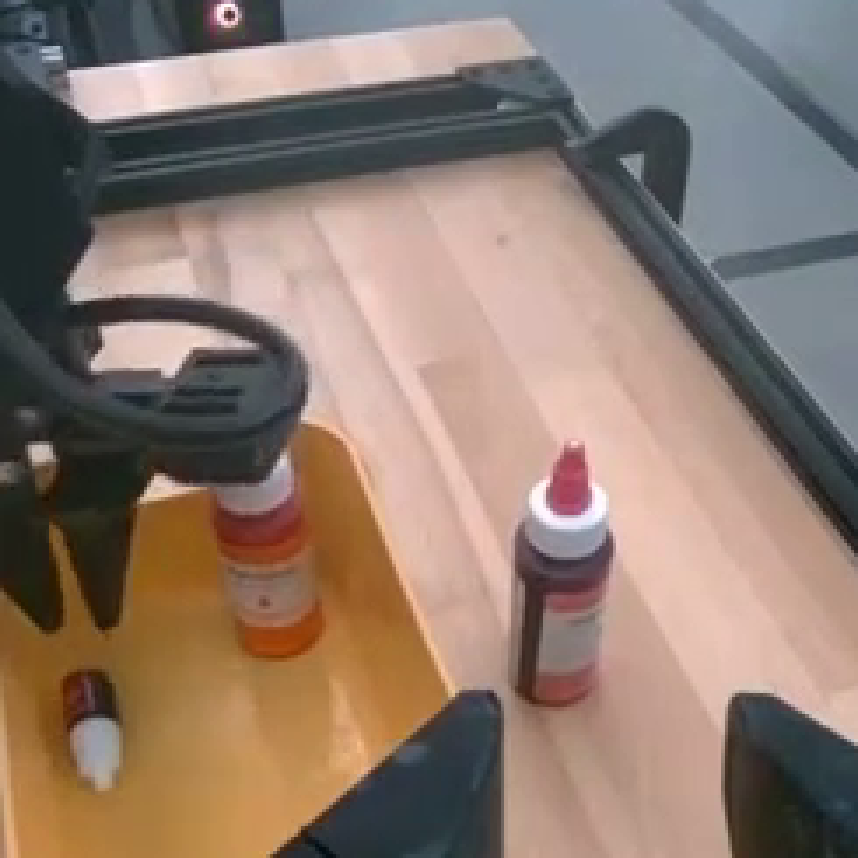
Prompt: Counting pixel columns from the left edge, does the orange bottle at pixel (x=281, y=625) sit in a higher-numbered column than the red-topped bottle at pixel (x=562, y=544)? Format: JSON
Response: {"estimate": "no"}

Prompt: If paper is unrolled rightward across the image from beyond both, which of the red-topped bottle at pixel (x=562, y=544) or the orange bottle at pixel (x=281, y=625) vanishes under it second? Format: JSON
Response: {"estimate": "the red-topped bottle"}

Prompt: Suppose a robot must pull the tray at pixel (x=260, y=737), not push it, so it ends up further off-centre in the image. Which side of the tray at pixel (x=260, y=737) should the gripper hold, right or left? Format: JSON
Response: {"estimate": "left"}

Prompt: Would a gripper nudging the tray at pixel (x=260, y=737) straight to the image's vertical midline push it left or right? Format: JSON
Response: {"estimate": "right"}

